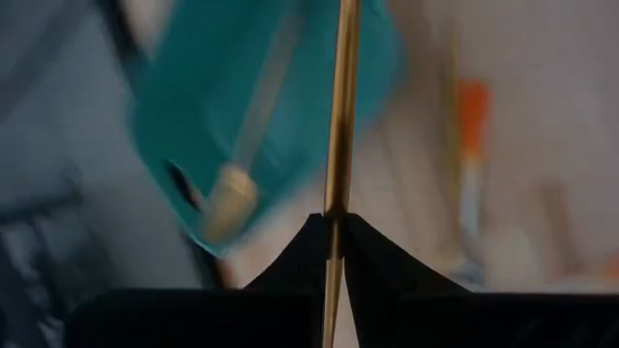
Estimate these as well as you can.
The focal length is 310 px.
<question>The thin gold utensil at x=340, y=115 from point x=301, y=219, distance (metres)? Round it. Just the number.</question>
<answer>0.20</answer>
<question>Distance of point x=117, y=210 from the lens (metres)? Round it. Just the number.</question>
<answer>1.86</answer>
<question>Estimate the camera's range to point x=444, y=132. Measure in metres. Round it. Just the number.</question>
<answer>0.21</answer>
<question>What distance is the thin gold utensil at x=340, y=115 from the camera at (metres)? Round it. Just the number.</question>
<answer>0.09</answer>
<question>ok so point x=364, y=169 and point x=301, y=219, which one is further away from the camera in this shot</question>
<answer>point x=301, y=219</answer>
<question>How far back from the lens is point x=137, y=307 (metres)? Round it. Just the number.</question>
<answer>0.03</answer>
